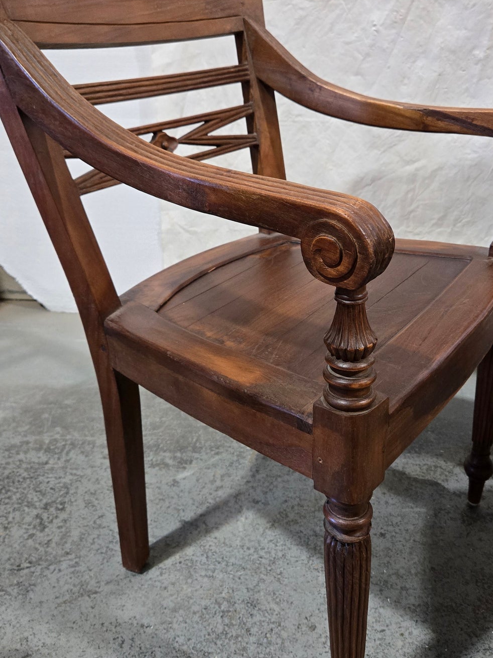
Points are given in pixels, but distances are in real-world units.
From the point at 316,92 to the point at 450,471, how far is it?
79 centimetres

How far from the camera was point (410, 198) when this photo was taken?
178cm

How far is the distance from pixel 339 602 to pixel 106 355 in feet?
1.47

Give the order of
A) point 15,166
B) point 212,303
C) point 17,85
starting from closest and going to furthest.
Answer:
point 17,85
point 212,303
point 15,166

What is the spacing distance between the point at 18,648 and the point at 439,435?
35.9 inches

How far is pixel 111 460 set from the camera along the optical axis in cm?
108

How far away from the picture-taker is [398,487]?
1.34m

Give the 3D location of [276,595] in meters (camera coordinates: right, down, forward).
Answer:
(0.05, 0.43, 1.11)

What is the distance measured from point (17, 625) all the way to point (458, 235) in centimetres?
137

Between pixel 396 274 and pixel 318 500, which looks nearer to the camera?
pixel 396 274

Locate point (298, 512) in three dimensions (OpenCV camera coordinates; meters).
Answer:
(0.10, 0.34, 1.29)

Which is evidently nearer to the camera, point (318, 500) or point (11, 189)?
point (318, 500)

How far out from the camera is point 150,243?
1.96 metres

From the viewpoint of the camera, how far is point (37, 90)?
780 mm

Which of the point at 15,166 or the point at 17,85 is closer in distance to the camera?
the point at 17,85

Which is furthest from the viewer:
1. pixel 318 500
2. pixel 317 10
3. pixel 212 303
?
pixel 317 10

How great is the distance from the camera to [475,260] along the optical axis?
1060 mm

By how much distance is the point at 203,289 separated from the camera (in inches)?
41.5

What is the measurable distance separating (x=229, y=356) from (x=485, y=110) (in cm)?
54

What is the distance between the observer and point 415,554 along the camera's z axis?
1.18m

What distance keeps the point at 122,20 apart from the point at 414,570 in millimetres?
981

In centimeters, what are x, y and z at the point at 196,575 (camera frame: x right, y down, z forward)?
(-8, 41, 116)

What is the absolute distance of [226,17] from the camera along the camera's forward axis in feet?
3.74
